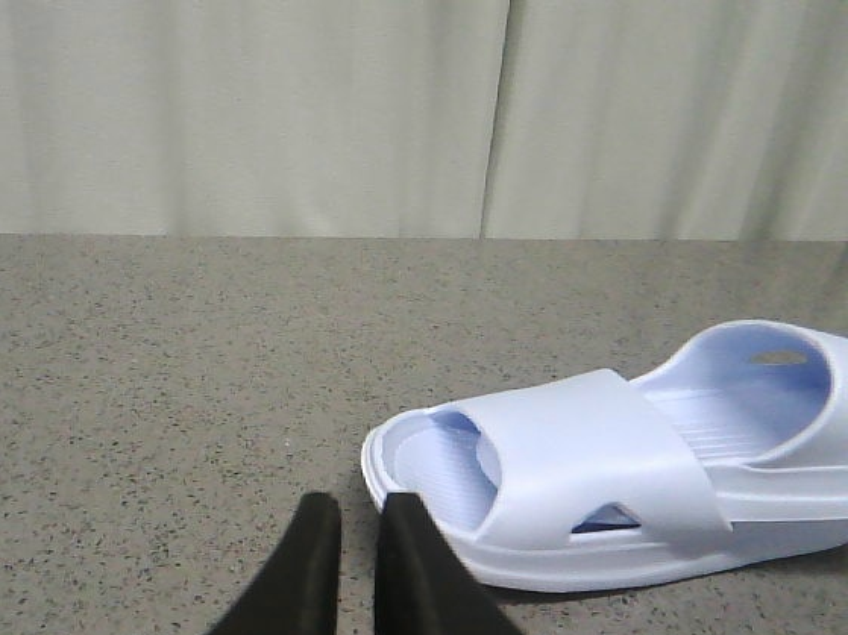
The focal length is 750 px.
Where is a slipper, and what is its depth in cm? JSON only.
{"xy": [593, 481], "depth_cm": 27.8}
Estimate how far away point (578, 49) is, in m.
0.589
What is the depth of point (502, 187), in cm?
62.9
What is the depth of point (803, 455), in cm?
27.9
